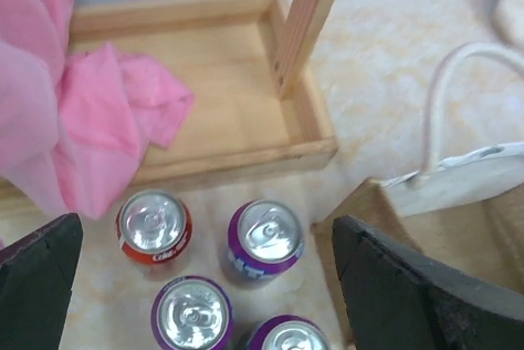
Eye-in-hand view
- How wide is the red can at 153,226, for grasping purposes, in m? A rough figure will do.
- ~0.06 m
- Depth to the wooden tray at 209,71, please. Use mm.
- ~544 mm
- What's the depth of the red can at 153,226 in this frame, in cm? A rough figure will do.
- ~35 cm
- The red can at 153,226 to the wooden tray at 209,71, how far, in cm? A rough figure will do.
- ~26 cm
